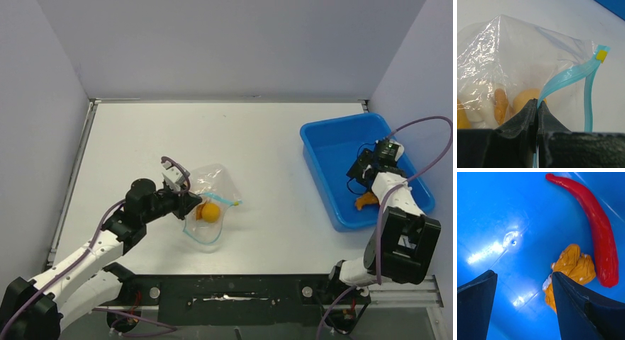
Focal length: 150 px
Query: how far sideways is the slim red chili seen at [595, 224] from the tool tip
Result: 8.5 centimeters to the right
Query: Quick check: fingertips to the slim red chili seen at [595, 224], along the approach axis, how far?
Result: roughly 6.0 centimeters
